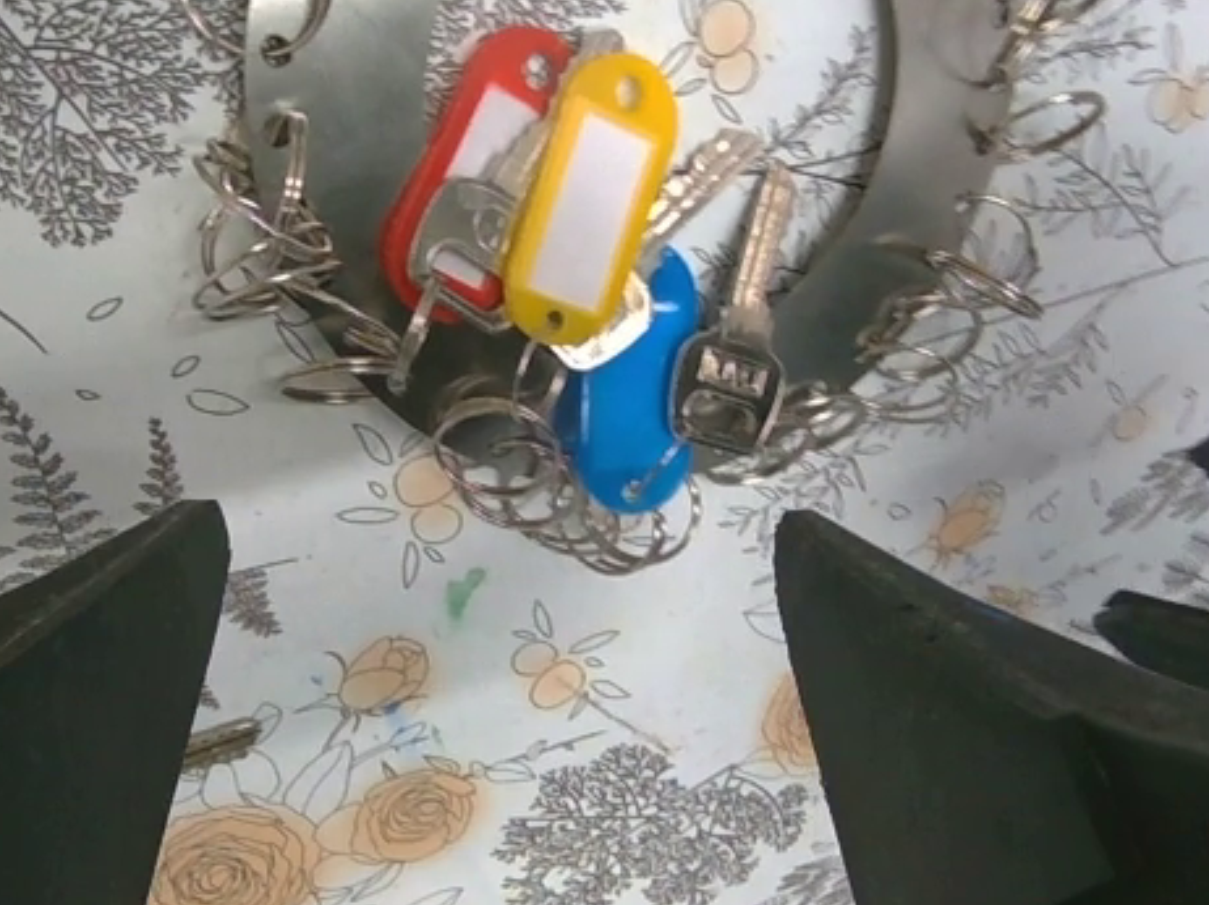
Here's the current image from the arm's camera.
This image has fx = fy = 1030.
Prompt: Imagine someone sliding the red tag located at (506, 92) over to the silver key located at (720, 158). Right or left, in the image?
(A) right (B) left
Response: (A)

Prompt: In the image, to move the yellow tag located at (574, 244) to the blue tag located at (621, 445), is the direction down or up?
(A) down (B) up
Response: (A)

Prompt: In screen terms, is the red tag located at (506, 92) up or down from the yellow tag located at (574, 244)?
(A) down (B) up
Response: (B)

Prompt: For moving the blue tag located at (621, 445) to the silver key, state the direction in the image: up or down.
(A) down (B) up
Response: (B)

